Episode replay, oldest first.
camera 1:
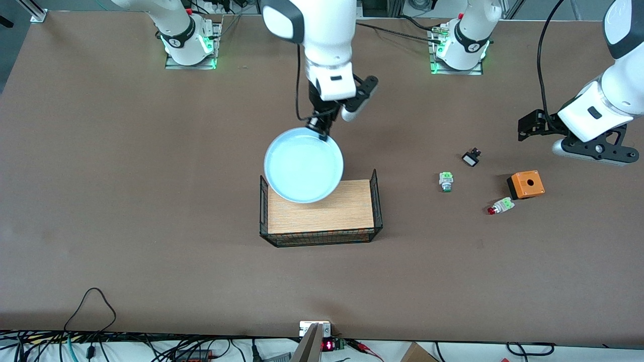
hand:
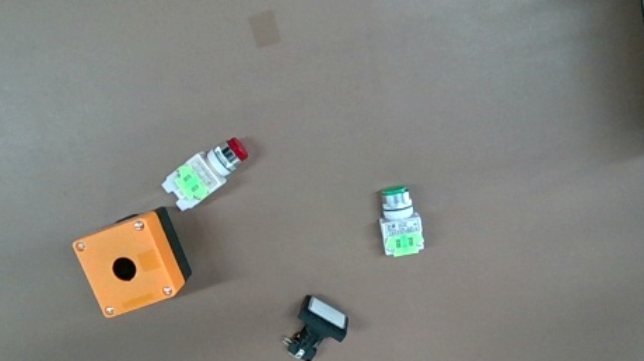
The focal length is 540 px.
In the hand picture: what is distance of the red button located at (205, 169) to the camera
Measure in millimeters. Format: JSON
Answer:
{"estimate_mm": 500}
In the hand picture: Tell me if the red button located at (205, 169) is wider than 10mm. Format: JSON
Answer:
{"estimate": true}
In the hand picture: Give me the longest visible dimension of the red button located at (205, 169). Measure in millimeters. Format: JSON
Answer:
{"estimate_mm": 82}
